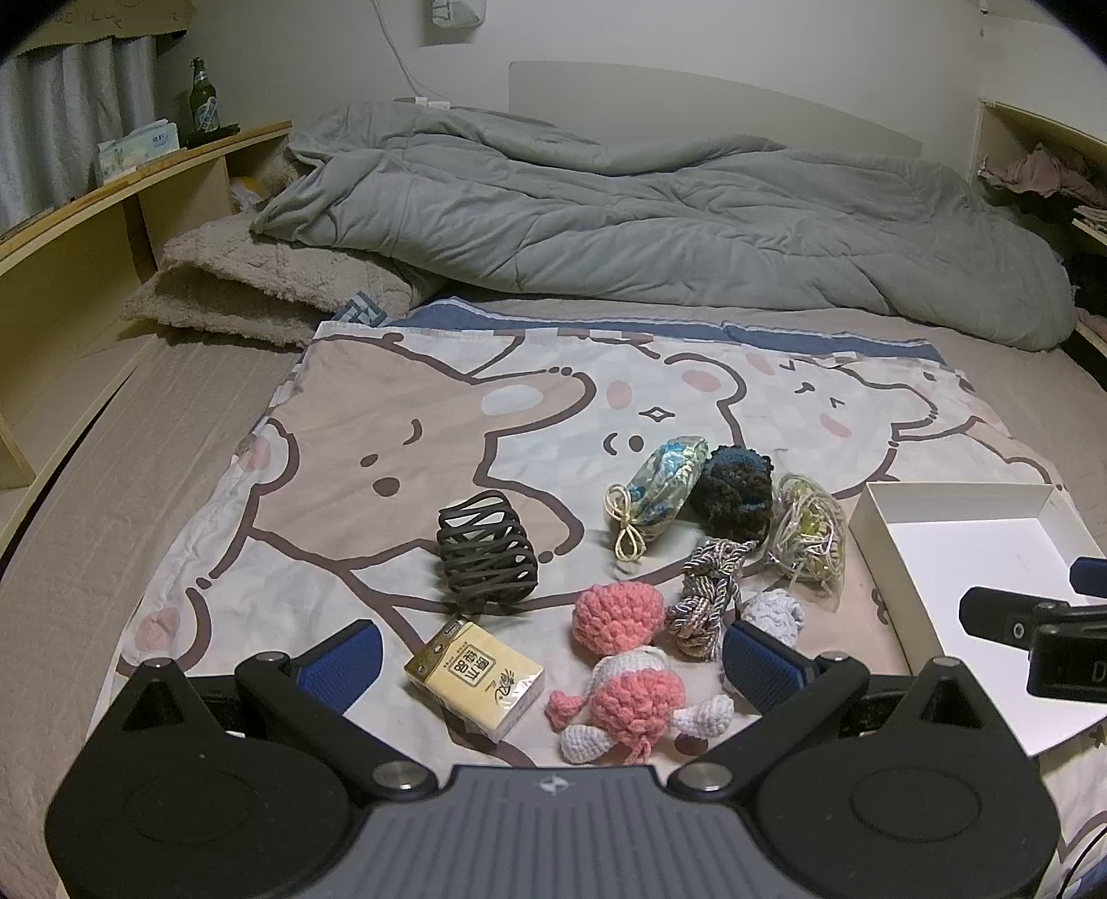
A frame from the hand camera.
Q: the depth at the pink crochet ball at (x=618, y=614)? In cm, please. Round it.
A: Approx. 32cm
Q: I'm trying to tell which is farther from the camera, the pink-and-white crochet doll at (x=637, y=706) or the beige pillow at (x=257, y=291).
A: The beige pillow
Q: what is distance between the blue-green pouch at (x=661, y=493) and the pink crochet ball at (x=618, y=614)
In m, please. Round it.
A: Approx. 0.10m
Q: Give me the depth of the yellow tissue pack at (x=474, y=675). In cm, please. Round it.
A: Approx. 30cm
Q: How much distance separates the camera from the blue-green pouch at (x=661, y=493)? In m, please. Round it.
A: Approx. 0.37m
